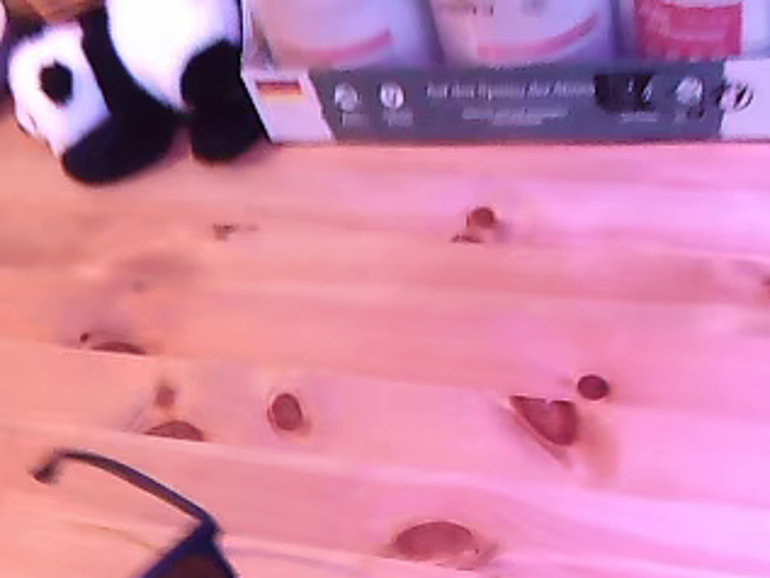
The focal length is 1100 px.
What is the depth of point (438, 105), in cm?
60.1
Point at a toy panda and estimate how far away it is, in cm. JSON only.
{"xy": [105, 83], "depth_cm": 64.1}
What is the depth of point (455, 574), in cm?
47.6
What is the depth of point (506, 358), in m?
0.535
